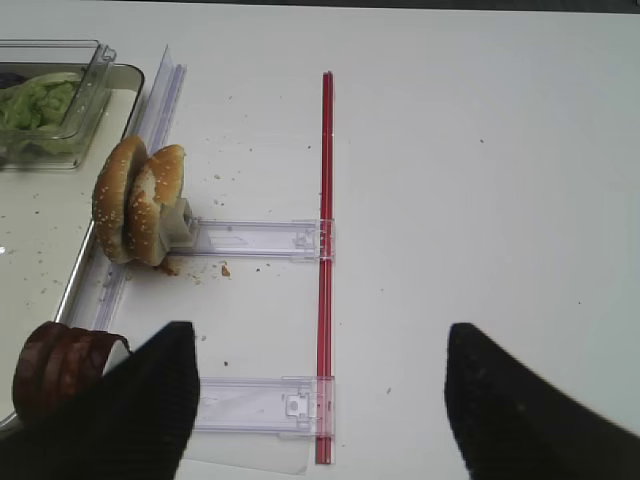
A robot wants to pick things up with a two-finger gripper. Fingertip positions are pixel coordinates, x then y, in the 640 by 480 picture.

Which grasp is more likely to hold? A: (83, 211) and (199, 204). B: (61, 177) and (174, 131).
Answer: A

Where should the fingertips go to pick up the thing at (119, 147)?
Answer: [[88, 199], [199, 198]]

